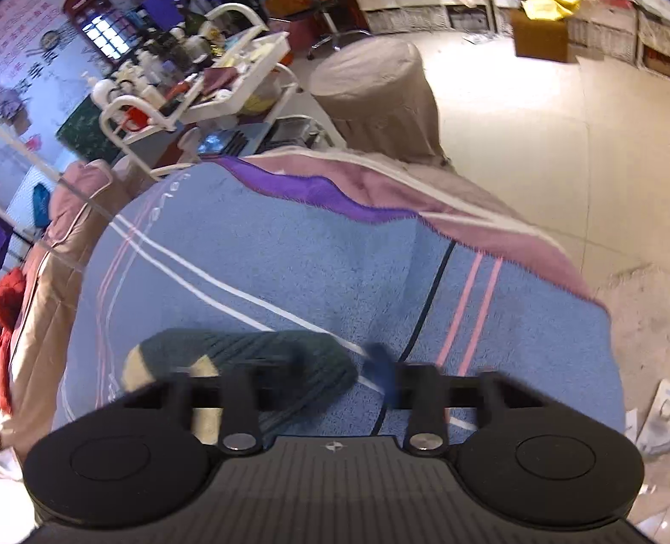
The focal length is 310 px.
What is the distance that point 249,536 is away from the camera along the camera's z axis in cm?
3.3

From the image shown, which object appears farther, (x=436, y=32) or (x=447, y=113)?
(x=436, y=32)

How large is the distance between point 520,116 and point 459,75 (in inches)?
17.53

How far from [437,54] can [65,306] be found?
2.240 m

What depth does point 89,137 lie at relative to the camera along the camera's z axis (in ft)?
7.781

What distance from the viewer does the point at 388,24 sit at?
1.619m

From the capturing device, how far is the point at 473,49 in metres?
1.425

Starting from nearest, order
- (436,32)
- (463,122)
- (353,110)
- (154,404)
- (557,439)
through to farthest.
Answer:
(557,439) → (154,404) → (353,110) → (463,122) → (436,32)

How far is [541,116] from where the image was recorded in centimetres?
106.3

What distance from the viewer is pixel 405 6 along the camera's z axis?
1.462 metres

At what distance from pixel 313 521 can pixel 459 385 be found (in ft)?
0.197

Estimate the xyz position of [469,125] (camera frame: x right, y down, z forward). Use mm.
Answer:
(576, -626, 1166)

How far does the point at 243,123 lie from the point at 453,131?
0.844m

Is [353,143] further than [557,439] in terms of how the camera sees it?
Yes

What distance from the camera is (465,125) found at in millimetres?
1175

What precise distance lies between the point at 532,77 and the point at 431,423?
1835mm

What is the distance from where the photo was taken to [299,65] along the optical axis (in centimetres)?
193.4

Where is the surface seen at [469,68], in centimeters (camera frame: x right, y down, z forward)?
(72.5, -109.6, 134.3)

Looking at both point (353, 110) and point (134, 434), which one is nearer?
point (134, 434)

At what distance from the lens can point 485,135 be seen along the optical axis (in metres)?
1.117

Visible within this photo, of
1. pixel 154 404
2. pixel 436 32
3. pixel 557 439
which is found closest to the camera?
pixel 557 439

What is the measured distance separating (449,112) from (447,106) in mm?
49

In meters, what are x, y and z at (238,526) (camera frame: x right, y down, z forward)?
(-0.014, 0.038, 0.034)
